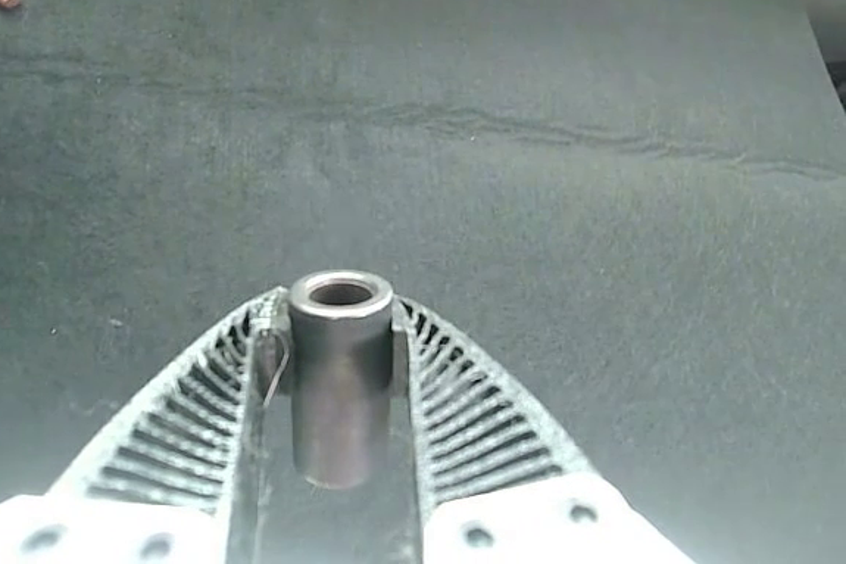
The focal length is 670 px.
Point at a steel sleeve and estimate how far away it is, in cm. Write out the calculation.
Position in the image: (342, 395)
Edge pixels: (335, 488), (338, 271)
Apparent span = √((338 − 335)² + (488 − 271)²) = 217 px
Physical span ≈ 4.2 cm
Depth = focal length × physical span / apparent span = 670 × 4.2 / 217 = 13.0 cm
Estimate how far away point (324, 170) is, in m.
0.32
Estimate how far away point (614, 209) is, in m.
0.38
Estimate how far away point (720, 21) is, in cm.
49.8
